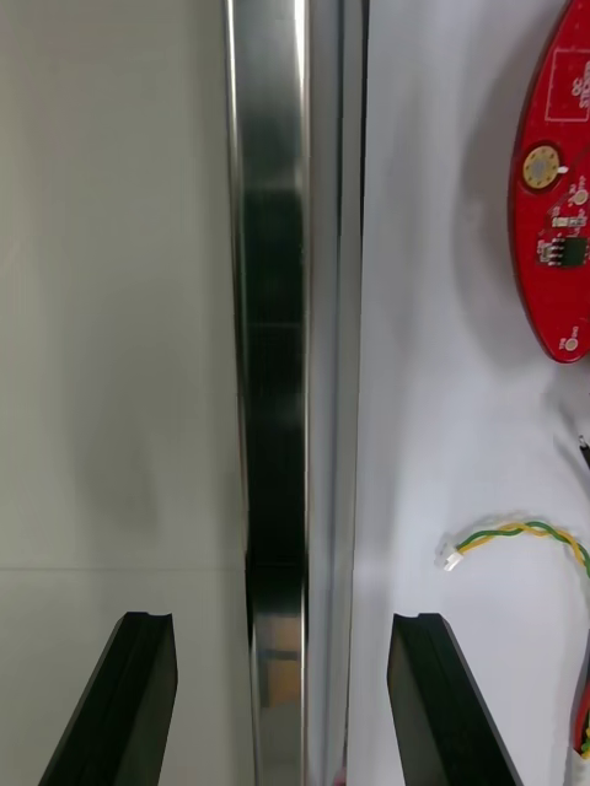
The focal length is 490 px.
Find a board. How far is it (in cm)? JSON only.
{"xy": [559, 186], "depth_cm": 7.7}
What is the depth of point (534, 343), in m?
0.101
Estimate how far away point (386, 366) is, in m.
0.102
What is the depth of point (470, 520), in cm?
11.5
